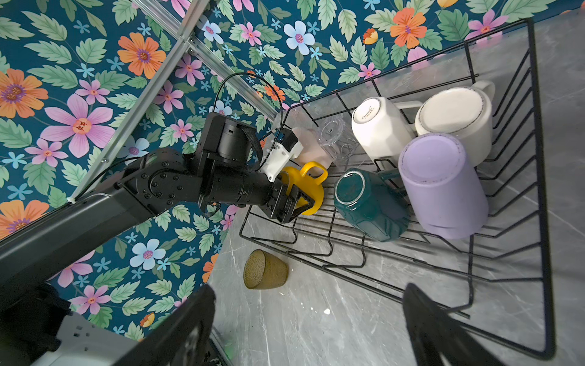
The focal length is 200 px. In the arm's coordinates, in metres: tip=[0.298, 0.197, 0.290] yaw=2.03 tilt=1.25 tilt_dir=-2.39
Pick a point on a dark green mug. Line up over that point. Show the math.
Dark green mug: pixel (370, 205)
Where the gripper would land: (447, 334)
Error right in the image ≈ -0.014 m
Error up in the image ≈ 0.122 m
Image right, in the arm's axes = (cos(yaw), sin(yaw)) = (cos(2.03), sin(2.03)) = (-0.443, 0.896)
Image up, in the arm's axes = (-sin(yaw), cos(yaw)) = (-0.896, -0.443)
Move = error right × image right + error up × image up = -0.014 × (-0.443, 0.896) + 0.122 × (-0.896, -0.443) = (-0.103, -0.067) m
Target = tip + move = (0.298, 0.197) + (-0.103, -0.067) = (0.195, 0.130) m
Distance to move = √((-0.103)² + (-0.067)²) = 0.123 m
Lined up before moving (within 0.02 m)? 0.123 ≥ 0.02, so no
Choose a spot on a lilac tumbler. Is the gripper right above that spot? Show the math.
Lilac tumbler: pixel (437, 173)
Where the gripper would land: (447, 334)
Error right in the image ≈ 0.067 m, after correcting for the viewing angle (in raw pixels, the point is left of the landing spot)
Error up in the image ≈ 0.109 m
Image right, in the arm's axes = (cos(yaw), sin(yaw)) = (cos(2.03), sin(2.03)) = (-0.443, 0.896)
Image up, in the arm's axes = (-sin(yaw), cos(yaw)) = (-0.896, -0.443)
Move = error right × image right + error up × image up = 0.067 × (-0.443, 0.896) + 0.109 × (-0.896, -0.443) = (-0.127, 0.012) m
Target = tip + move = (0.298, 0.197) + (-0.127, 0.012) = (0.171, 0.209) m
Distance to move = √((-0.127)² + 0.012²) = 0.128 m
Lined up (within 0.02 m)? 0.128 ≥ 0.02, so no
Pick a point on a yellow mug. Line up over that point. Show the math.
Yellow mug: pixel (307, 183)
Where the gripper would land: (447, 334)
Error right in the image ≈ -0.148 m
Error up in the image ≈ 0.243 m
Image right, in the arm's axes = (cos(yaw), sin(yaw)) = (cos(2.03), sin(2.03)) = (-0.443, 0.896)
Image up, in the arm's axes = (-sin(yaw), cos(yaw)) = (-0.896, -0.443)
Move = error right × image right + error up × image up = -0.148 × (-0.443, 0.896) + 0.243 × (-0.896, -0.443) = (-0.152, -0.240) m
Target = tip + move = (0.298, 0.197) + (-0.152, -0.240) = (0.146, -0.043) m
Distance to move = √((-0.152)² + (-0.240)²) = 0.284 m
Lined up before moving (within 0.02 m)? 0.284 ≥ 0.02, so no
